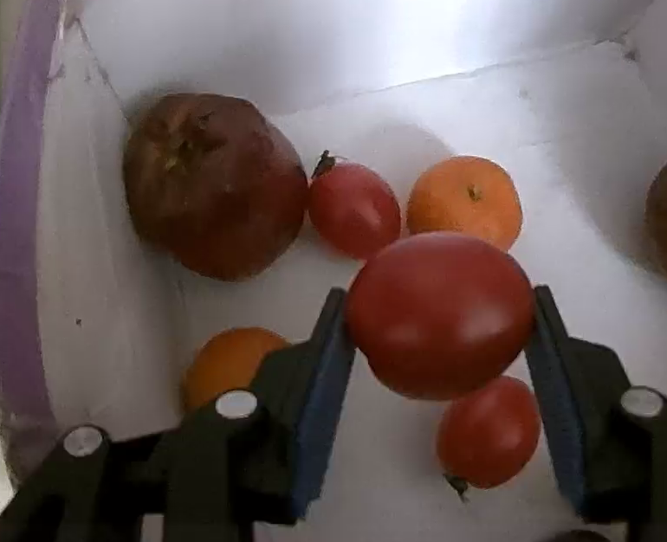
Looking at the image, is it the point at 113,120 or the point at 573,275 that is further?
the point at 573,275

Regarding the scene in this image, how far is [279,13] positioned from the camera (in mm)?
152

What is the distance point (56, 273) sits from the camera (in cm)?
10.1

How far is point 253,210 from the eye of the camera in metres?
0.159

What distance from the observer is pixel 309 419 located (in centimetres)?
8.7

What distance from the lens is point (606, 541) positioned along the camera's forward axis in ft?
0.543

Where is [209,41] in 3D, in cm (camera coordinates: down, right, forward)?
(-6.9, -4.1, 15.2)

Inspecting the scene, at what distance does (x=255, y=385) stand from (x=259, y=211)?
0.249ft

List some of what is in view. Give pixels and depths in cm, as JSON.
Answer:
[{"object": "red tomato", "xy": [441, 326], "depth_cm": 10.1}, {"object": "large dark red pomegranate-like fruit", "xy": [216, 196], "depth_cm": 15.1}, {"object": "white box", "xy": [359, 10], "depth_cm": 16.4}]

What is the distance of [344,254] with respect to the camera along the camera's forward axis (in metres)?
0.192

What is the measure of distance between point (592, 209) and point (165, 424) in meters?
0.183

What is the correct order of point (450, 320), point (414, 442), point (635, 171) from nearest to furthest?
1. point (450, 320)
2. point (414, 442)
3. point (635, 171)

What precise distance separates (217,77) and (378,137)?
0.071 metres

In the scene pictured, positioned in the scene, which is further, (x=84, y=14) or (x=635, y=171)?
(x=635, y=171)

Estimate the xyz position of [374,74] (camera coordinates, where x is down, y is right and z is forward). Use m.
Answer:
(-0.078, 0.015, 0.203)

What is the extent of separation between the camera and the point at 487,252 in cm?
10.8

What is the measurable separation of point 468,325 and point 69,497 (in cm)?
7.8

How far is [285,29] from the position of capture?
161mm
